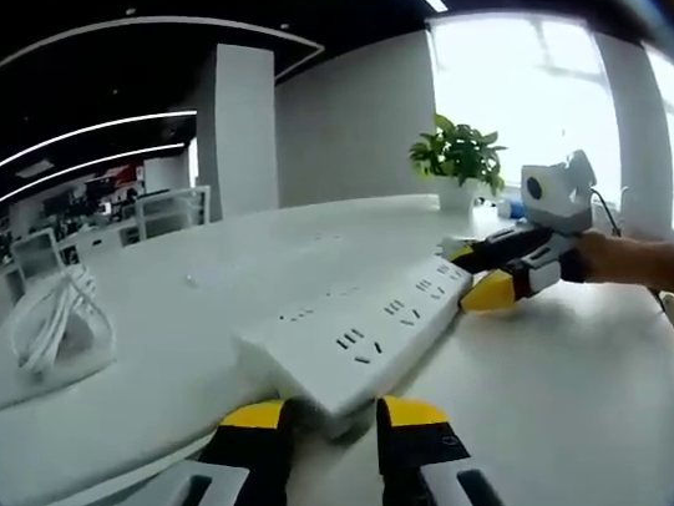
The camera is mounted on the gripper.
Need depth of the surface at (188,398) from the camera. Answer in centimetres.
~11.9 cm
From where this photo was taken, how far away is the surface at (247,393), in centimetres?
~12.9 cm
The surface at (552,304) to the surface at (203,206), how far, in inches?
~60.0 in
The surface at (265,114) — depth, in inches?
~94.1 in
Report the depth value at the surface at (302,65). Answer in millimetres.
~2577 mm
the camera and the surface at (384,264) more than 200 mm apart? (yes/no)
yes
